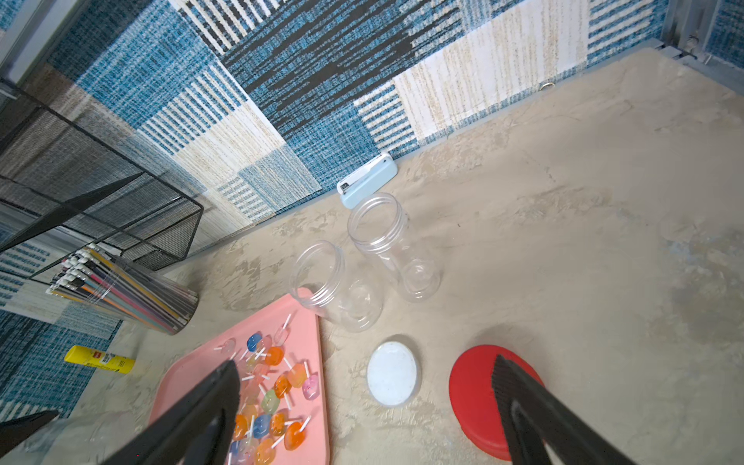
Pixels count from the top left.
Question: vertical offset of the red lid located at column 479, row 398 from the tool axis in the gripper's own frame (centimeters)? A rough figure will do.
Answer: down 11 cm

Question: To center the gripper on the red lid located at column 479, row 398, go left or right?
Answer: right

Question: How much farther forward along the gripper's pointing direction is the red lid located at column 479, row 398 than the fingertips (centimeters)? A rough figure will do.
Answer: 6 cm

